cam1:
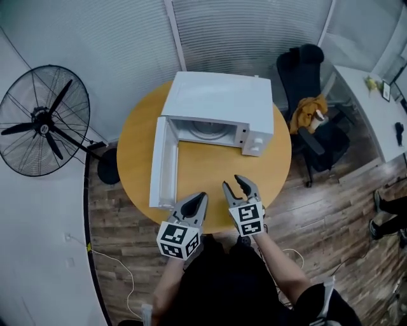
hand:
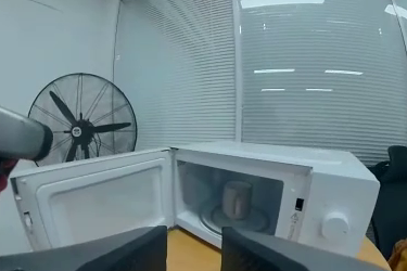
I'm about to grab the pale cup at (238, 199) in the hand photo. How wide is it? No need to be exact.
8 cm
